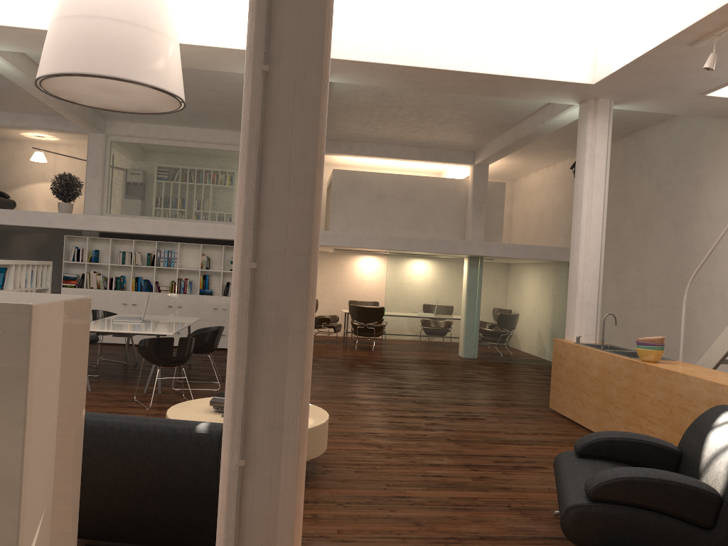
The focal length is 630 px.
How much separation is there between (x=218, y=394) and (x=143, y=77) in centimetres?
313

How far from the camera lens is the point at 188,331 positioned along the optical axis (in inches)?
496

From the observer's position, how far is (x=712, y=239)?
10.6 meters

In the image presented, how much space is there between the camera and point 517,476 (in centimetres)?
667

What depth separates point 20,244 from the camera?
1871 centimetres

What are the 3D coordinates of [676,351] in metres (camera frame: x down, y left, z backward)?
(1.42, -5.63, -11.37)

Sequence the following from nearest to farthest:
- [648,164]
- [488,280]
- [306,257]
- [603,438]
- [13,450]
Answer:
[13,450]
[306,257]
[603,438]
[648,164]
[488,280]

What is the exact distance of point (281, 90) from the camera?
3060 millimetres

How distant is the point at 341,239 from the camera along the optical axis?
588 inches

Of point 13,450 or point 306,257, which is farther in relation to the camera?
point 306,257

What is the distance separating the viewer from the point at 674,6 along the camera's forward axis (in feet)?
23.8

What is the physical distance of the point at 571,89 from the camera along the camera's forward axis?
31.1 feet

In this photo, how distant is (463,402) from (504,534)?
17.8 feet

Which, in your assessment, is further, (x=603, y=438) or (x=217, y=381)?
(x=217, y=381)

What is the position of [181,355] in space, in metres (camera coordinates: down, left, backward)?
(1.16, 2.57, -8.88)

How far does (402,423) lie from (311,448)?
2.99 metres

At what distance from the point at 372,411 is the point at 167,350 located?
3094 millimetres

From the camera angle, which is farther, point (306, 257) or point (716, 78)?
point (716, 78)

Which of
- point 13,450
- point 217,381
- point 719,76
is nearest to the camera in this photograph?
point 13,450

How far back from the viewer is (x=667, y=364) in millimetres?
7669

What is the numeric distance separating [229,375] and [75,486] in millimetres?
918

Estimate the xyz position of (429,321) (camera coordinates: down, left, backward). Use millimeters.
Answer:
(1206, -1628, -15611)

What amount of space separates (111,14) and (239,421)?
14.2ft
